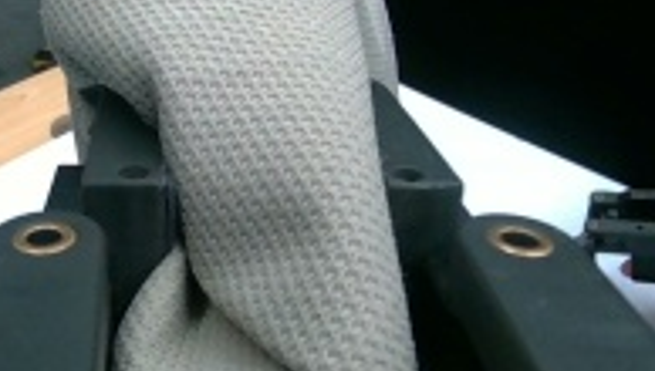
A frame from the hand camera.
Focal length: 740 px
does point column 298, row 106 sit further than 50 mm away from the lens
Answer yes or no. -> Yes.
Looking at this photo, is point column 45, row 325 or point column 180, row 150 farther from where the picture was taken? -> Point column 180, row 150.
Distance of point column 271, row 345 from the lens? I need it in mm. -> 77 mm.
